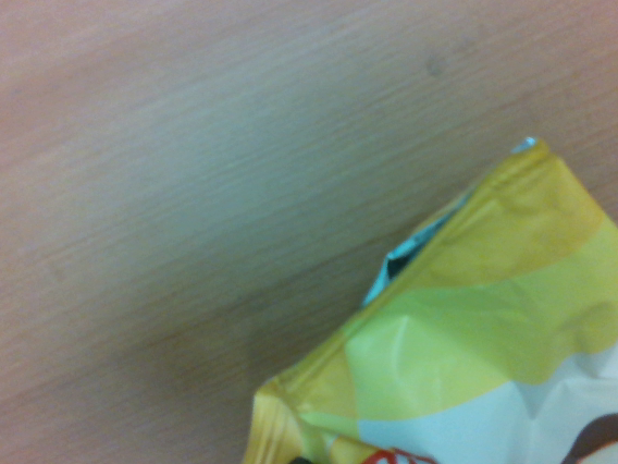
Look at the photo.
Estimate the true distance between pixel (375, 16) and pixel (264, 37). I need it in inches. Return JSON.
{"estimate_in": 0.9}
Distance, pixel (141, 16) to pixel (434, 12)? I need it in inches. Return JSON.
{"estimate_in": 2.3}
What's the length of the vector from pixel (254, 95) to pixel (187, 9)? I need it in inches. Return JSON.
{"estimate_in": 0.8}
